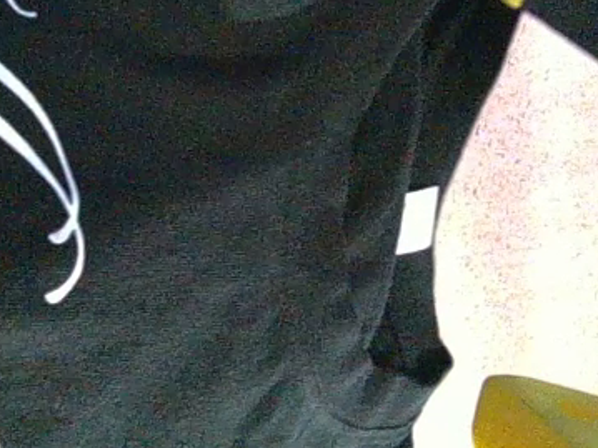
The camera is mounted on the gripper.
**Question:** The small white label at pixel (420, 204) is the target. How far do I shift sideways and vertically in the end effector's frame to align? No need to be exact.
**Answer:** right: 0.08 m / down: 0.05 m

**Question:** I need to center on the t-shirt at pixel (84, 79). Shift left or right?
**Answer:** left

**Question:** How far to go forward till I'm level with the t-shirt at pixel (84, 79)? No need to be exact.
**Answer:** roughly 0.08 m

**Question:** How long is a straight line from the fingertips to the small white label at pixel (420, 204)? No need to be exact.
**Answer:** roughly 0.18 m

